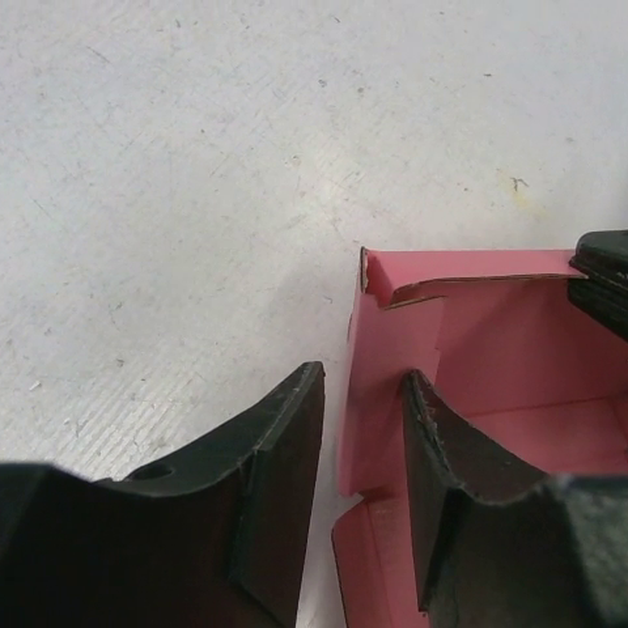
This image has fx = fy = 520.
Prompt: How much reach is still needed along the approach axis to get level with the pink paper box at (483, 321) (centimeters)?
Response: The pink paper box at (483, 321) is 2.1 centimeters ahead.

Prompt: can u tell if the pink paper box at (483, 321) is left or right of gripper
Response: Right for the pink paper box at (483, 321).

